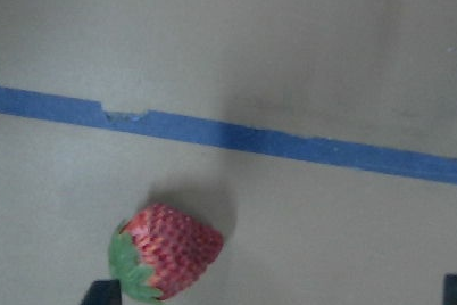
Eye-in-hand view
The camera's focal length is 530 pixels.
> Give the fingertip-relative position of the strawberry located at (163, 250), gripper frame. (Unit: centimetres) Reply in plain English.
Estimate: 3.7 cm to the left, 0.8 cm up and 1.0 cm forward.
